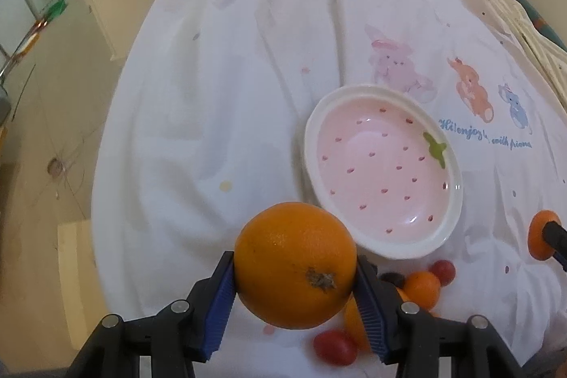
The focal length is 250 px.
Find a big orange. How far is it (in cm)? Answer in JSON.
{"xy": [293, 253], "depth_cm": 9.6}
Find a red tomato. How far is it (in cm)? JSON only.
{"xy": [334, 346], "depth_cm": 17.4}
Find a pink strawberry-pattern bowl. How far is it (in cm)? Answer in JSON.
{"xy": [381, 163], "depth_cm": 26.7}
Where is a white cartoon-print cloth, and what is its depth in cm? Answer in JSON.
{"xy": [255, 27], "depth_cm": 27.3}
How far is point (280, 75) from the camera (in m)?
0.261
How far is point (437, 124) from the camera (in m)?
0.272
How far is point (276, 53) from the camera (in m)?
0.269
